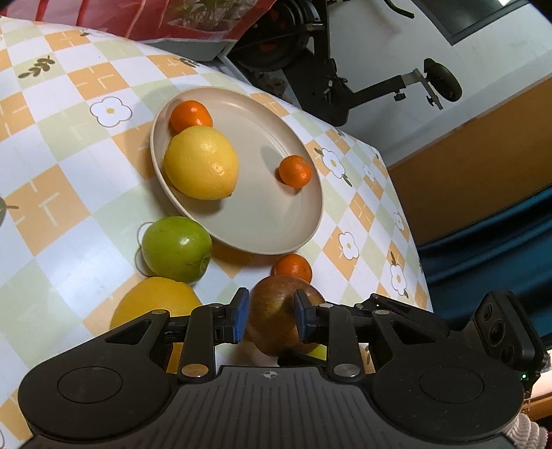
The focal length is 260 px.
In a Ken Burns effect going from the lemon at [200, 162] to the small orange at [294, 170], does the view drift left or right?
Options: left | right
right
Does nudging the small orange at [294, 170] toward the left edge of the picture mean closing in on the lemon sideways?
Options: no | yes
yes
